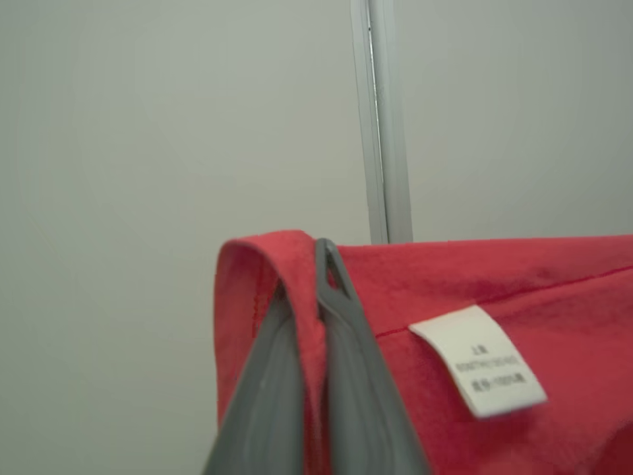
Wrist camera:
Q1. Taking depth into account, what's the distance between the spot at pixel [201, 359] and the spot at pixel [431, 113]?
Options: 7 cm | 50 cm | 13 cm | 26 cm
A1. 50 cm

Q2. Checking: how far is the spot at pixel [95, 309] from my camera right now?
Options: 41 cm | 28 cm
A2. 41 cm

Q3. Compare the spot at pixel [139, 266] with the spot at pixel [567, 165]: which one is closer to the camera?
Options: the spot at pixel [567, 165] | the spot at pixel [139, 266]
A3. the spot at pixel [139, 266]

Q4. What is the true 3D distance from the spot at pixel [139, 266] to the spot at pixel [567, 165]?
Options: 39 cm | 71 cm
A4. 71 cm

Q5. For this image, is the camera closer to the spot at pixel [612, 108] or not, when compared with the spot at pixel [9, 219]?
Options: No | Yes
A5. No

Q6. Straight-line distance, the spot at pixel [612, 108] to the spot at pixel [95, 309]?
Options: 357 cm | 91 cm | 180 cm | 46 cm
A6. 91 cm

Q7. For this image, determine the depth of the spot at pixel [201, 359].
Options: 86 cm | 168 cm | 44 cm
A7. 44 cm

